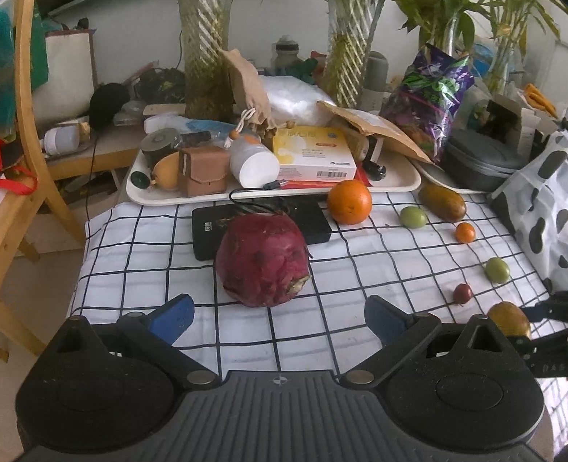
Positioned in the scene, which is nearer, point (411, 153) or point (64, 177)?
point (411, 153)

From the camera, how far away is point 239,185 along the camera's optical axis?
31.8 cm

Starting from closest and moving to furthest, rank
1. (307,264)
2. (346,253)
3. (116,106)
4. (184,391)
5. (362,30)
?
(184,391) < (307,264) < (346,253) < (362,30) < (116,106)

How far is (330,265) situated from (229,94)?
1.039 feet

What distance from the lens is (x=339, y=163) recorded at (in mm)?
343

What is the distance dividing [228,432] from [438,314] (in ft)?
0.86

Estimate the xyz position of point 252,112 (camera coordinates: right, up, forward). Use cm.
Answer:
(-3.7, 14.2, 30.0)

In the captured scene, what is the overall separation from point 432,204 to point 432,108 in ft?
0.56

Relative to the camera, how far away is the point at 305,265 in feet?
0.68

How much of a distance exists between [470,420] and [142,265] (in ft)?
0.90

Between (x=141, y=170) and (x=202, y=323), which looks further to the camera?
(x=141, y=170)

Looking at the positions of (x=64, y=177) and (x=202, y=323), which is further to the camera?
(x=64, y=177)

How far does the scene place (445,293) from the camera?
0.25 m

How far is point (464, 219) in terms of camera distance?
0.34m

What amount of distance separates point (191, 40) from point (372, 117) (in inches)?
11.94

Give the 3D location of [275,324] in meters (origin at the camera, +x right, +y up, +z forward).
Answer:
(-0.007, -0.080, 0.220)

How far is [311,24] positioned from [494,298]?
3.005 ft

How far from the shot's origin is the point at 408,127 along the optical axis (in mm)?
401

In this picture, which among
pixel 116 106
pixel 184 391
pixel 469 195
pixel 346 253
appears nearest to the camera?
pixel 184 391

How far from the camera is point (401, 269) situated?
0.891 feet

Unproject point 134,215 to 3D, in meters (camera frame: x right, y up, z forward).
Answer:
(-0.178, 0.020, 0.285)

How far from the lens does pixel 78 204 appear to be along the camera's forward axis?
0.65 m

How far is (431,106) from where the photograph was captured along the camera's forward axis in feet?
1.19
